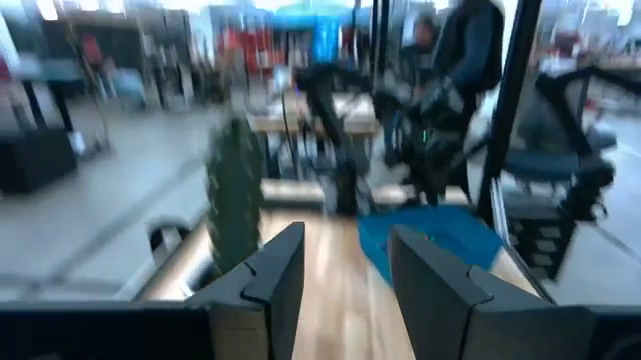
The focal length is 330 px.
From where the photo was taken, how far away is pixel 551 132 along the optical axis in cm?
259.9

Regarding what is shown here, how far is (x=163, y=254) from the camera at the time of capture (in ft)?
2.265

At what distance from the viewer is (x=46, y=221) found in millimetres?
2495

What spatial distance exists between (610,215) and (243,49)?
4.661 metres

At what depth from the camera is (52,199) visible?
9.296ft

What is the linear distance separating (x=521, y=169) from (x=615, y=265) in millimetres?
810

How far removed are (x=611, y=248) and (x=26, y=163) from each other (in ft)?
14.946

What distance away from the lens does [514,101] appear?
0.712m

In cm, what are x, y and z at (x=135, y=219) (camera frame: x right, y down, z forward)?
(-147.2, 28.8, 253.8)

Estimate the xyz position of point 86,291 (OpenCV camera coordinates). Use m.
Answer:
(-1.327, 0.612, 1.805)

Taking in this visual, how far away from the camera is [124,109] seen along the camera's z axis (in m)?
4.993

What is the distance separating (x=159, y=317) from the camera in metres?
0.035

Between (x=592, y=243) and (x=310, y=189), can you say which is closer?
(x=310, y=189)

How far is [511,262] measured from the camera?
69.3cm

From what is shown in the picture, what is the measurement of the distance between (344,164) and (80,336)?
810 millimetres

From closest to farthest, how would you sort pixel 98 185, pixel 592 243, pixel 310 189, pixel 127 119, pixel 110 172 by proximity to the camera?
pixel 310 189 < pixel 592 243 < pixel 98 185 < pixel 110 172 < pixel 127 119

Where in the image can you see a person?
(471,50)

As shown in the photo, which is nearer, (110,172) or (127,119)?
(110,172)
